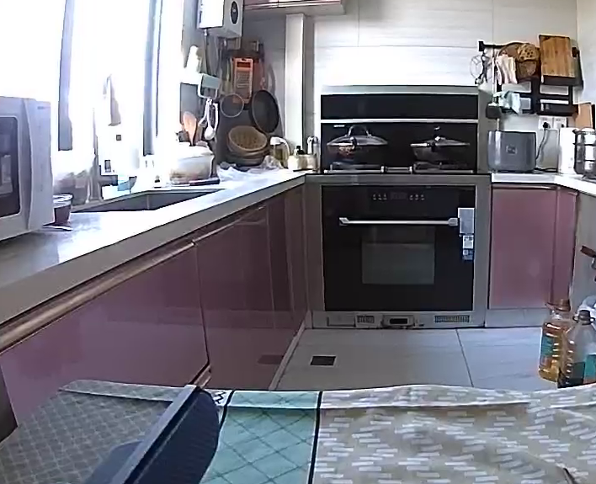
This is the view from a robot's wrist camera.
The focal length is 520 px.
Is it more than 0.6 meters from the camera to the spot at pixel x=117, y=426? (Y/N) N
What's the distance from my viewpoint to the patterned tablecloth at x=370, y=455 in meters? around 0.37 meters
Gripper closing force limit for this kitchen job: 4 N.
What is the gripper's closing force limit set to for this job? 4 N
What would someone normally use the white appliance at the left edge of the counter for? Heating up food
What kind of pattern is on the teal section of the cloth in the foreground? It has a criss-cross pattern of thin diagonal lines forming diamonds.
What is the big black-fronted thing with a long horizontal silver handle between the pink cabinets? It is a built-in oven beneath the stove.
